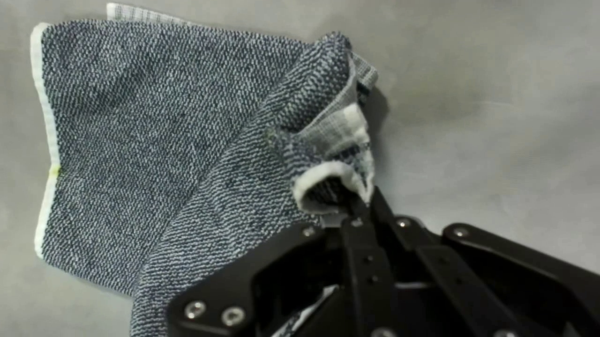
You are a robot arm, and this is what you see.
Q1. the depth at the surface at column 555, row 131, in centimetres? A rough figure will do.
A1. 24 centimetres or so.

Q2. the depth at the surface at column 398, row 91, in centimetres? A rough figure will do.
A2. 25 centimetres or so.

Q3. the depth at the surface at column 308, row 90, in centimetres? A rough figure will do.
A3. 20 centimetres or so.

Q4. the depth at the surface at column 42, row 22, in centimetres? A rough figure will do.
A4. 30 centimetres or so.

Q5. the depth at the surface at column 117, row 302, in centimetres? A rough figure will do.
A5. 33 centimetres or so.

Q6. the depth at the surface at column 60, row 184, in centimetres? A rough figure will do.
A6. 31 centimetres or so.

